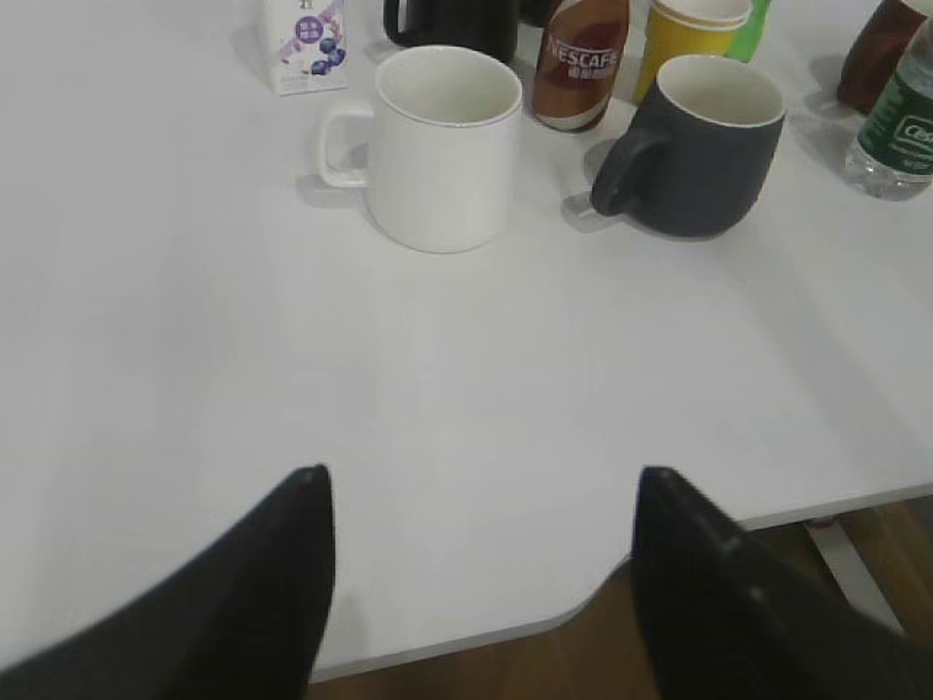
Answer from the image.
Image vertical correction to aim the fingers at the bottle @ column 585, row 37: up
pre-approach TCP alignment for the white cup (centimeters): left: 1.9, up: 1.0
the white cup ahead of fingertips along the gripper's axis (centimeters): 28.2
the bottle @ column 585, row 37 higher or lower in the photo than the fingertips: higher
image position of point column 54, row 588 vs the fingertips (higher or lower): lower
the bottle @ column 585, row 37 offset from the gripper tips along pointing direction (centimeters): 40.2
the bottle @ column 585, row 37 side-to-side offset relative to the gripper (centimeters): right: 7.2
